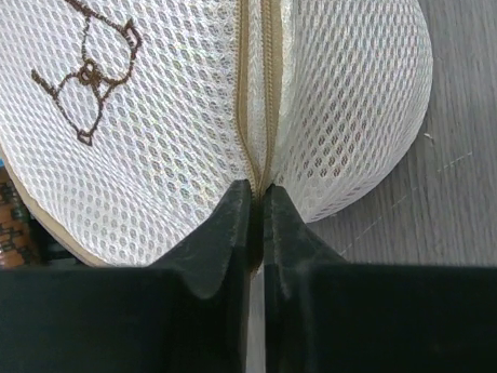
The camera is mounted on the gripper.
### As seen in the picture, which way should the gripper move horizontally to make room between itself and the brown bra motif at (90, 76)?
right

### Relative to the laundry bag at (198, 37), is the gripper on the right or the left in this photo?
right

